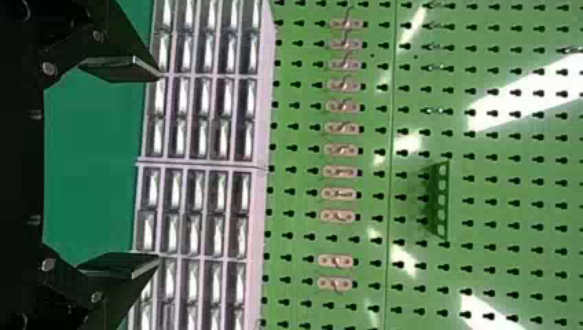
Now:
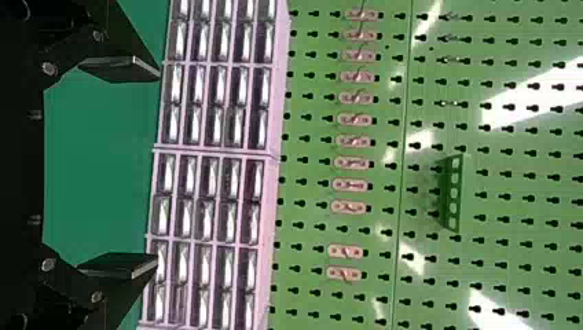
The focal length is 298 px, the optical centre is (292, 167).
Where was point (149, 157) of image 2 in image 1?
[133, 171]
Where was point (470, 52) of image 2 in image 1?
[454, 60]
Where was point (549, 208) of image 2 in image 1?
[534, 212]
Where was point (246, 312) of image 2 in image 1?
[236, 328]
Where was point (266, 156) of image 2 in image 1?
[252, 168]
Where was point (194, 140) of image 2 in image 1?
[179, 153]
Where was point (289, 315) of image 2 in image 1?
[280, 327]
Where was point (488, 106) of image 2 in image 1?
[473, 113]
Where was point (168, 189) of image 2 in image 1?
[153, 203]
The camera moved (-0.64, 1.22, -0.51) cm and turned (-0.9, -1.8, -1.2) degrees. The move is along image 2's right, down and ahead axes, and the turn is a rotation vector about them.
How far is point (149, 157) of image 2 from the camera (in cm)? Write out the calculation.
Match in image 1: (133, 171)
Lens distortion: small
With the camera's turn undone = (133, 171) rotated by (0.9, 1.8, 1.2) degrees = (145, 163)
Shift in y = 163 - 157 = 6 px, too small to triangulate
Estimated depth: about 55.1 cm
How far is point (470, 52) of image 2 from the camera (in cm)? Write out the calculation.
Match in image 1: (454, 60)
Lens distortion: small
With the camera's turn undone = (454, 60) rotated by (0.9, 1.8, 1.2) degrees = (470, 56)
Shift in y = 56 - 52 = 4 px, too small to triangulate
Estimated depth: about 66.3 cm
